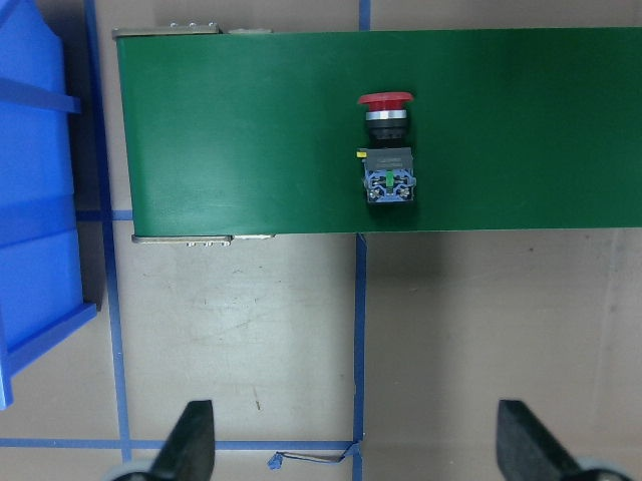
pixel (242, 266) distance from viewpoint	44.7 cm
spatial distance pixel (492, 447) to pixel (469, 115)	33.9 cm
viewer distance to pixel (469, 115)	35.4 cm
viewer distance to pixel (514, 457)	13.2 cm
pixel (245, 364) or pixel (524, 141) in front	pixel (524, 141)
